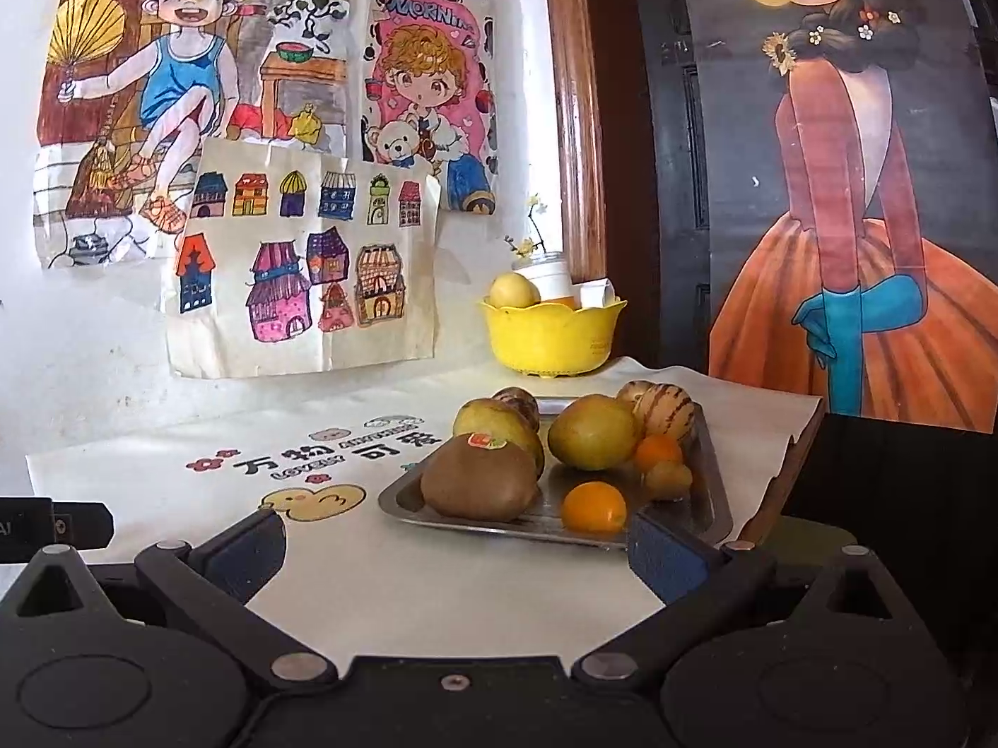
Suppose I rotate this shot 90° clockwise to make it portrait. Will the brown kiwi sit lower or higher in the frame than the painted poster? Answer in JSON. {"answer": "higher"}
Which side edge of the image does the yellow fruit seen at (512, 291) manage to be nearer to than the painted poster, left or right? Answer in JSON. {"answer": "left"}
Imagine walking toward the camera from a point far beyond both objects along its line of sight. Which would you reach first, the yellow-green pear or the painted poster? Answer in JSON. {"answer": "the painted poster"}
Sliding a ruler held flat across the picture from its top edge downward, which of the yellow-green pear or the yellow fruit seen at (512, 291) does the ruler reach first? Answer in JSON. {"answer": "the yellow fruit"}
